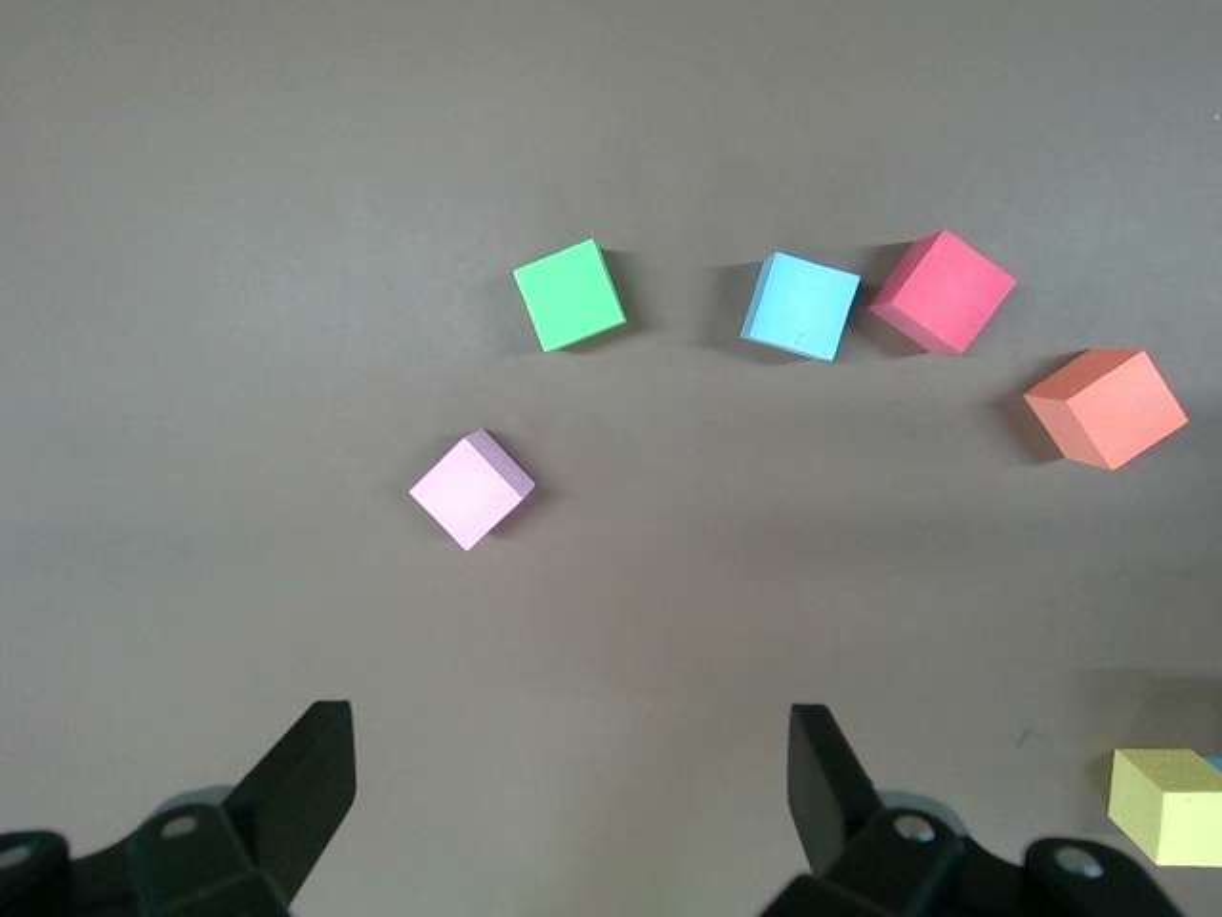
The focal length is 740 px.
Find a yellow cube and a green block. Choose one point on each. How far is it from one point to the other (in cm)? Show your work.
Yellow cube: pixel (1165, 803), depth ≈ 55.2 cm
Green block: pixel (566, 287), depth ≈ 51.2 cm
Gap in the image plane ≈ 58.5 cm
Depth gap = 55.2 − 51.2 = 4.0 cm
Straight-line distance = √(gap in the image plane² + depth gap²) = √(58.5² + 4.0²) = 58.6 cm
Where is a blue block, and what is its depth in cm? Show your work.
Pixel: (804, 297)
Edges: (755, 293), (846, 320)
Apparent size = √((846 − 755)² + (320 − 293)²) = 95 px
Real size ≈ 6.5 cm
Distance = focal length × real size / apparent size = 740 × 6.5 / 95 = 50.6 cm
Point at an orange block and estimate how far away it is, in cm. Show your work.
Pixel: (1104, 405)
Edges: (1075, 360), (1138, 454)
Apparent size = √((1138 − 1075)² + (454 − 360)²) = 113 px
Real size ≈ 8.1 cm
Distance = focal length × real size / apparent size = 740 × 8.1 / 113 = 53.0 cm
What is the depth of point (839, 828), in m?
0.116
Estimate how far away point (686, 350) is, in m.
0.574
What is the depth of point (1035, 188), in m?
0.542
